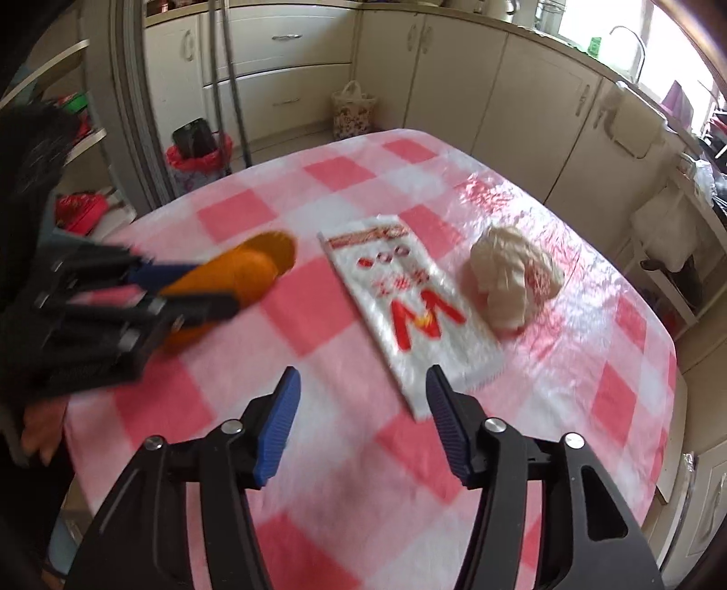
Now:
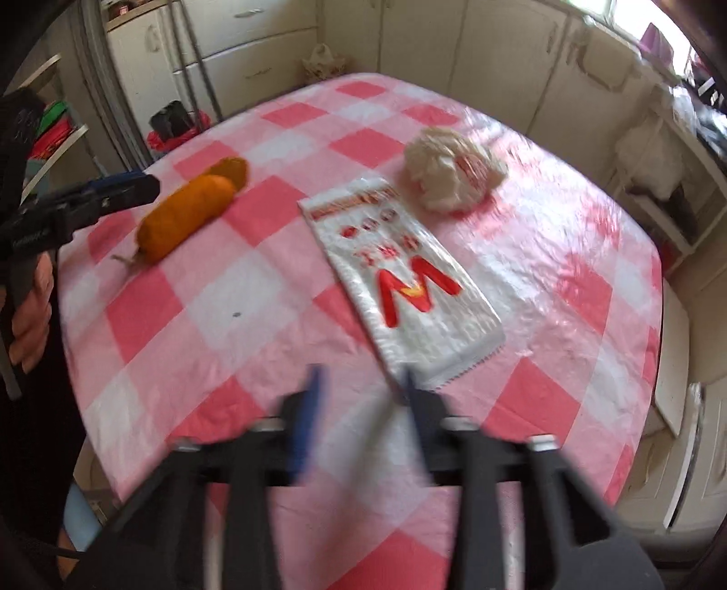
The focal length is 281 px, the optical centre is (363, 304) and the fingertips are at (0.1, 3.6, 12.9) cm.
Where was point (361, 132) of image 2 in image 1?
[414, 209]
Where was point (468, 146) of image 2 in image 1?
[536, 256]
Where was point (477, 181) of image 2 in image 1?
[540, 297]
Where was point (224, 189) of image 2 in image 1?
[263, 270]
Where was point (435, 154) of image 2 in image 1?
[507, 266]
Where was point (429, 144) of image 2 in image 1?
[501, 253]
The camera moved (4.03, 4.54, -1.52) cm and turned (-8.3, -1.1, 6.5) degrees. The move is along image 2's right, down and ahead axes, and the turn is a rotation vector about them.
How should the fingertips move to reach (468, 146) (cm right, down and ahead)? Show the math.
Match in image 1: (536, 256)
Lens distortion: too large to triangulate
Depth ≈ 17.1 cm
Right of the camera ≈ 7.7 cm
Down from the camera ≈ -11.5 cm
Offset = (right, down, depth) - fingertips = (7.7, -11.5, 17.1) - (0.1, 3.6, 12.9) = (7.6, -15.1, 4.2) cm
Between the fingers? no
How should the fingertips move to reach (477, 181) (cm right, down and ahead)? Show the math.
Match in image 1: (540, 297)
Lens distortion: too large to triangulate
Depth ≈ 17.3 cm
Right of the camera ≈ 8.0 cm
Down from the camera ≈ -8.7 cm
Offset = (right, down, depth) - fingertips = (8.0, -8.7, 17.3) - (0.1, 3.6, 12.9) = (7.9, -12.3, 4.4) cm
Between the fingers? no
